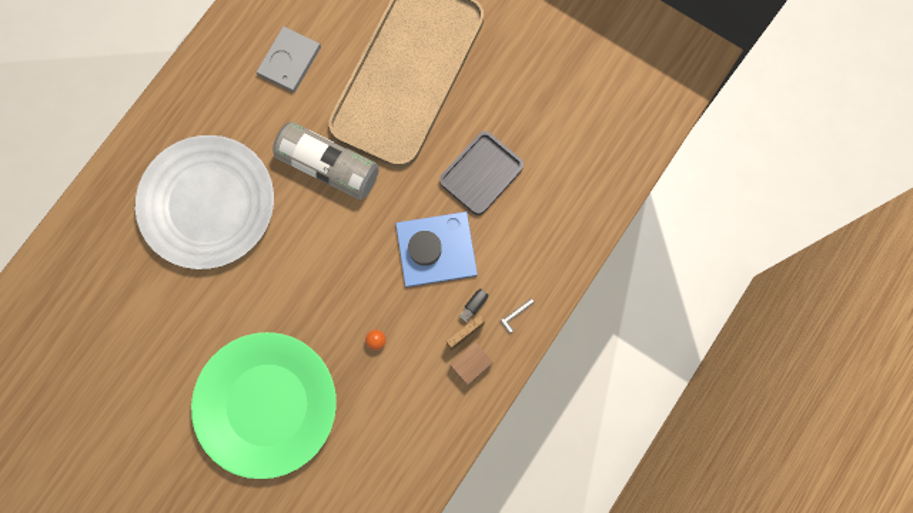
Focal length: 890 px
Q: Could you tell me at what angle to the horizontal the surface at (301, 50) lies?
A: 0°
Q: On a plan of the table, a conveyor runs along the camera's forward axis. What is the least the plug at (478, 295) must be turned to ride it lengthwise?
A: 40°
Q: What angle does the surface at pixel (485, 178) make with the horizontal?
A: 0°
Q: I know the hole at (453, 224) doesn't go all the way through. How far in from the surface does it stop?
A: 0.4 cm
